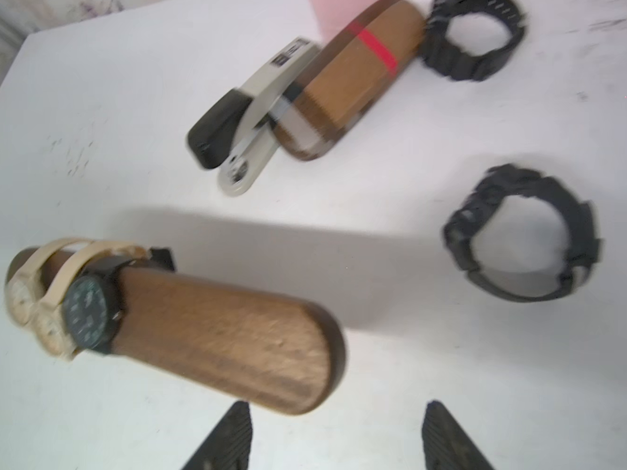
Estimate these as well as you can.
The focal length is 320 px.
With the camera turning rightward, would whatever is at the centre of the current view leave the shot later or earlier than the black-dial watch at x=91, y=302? later
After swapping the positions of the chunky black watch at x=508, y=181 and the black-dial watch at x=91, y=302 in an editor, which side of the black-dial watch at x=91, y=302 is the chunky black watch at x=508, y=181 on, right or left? left
